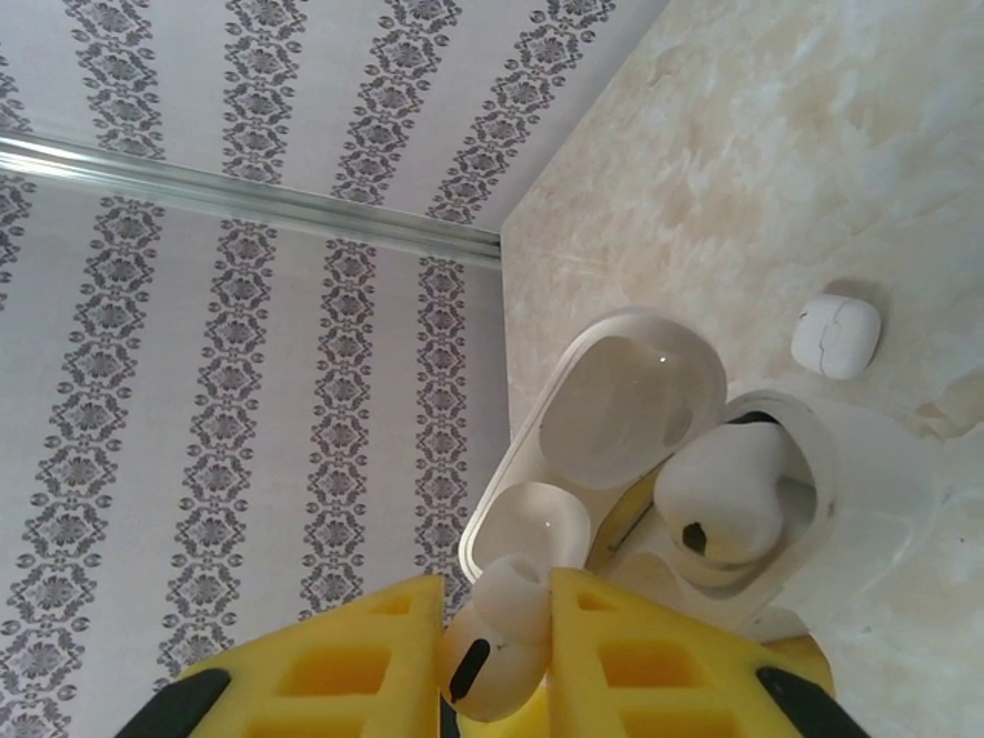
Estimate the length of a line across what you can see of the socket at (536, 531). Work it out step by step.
Physical size ≈ 1.8 cm
Edges: (481, 526), (591, 537)
Apparent size = √((591 - 481)² + (537 - 526)²) = 111 px
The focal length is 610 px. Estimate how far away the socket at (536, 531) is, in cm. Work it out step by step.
Distance from the camera = focal length × physical size / apparent size = 610 × 1.8 / 111 = 9.9 cm
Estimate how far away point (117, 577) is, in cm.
61.3
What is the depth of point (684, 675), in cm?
6.9
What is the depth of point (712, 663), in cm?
6.5
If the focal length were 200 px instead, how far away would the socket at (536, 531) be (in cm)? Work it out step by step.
Distance from the camera = focal length × physical size / apparent size = 200 × 1.8 / 111 = 3.2 cm
